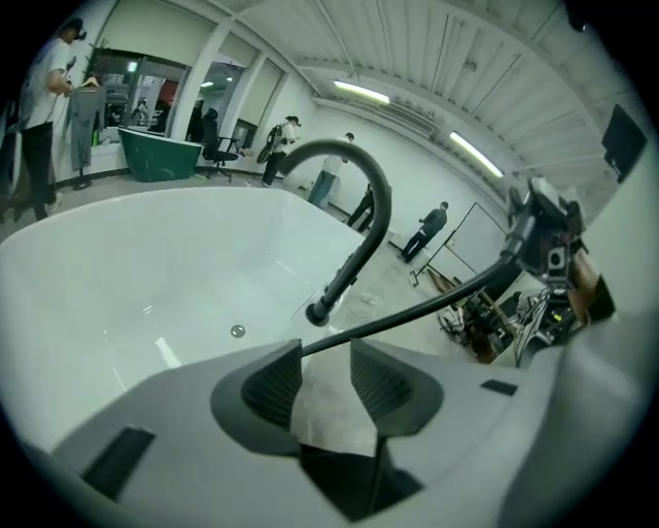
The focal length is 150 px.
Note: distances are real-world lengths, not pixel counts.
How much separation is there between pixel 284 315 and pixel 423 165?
3851mm

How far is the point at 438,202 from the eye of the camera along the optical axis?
2861 mm

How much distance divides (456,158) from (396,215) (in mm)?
1918

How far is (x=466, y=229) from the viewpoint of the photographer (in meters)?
1.860

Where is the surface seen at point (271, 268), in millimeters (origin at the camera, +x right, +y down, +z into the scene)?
(-362, 32, 957)

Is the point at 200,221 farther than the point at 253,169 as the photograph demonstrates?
No

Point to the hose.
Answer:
[412,312]

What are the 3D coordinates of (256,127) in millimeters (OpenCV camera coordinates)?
(-1506, -2892, 2487)

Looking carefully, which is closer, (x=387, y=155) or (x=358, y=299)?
(x=358, y=299)

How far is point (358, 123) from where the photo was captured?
2.854 meters

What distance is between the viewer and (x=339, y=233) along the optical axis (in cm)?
89.9

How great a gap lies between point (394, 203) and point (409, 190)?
1.449 feet

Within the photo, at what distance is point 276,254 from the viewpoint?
3.347 feet

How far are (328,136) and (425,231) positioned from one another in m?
3.186

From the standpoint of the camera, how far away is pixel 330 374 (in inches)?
28.43

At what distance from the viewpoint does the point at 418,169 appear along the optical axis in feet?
9.163

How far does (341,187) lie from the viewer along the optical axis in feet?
11.636

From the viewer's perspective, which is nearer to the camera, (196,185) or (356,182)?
(196,185)
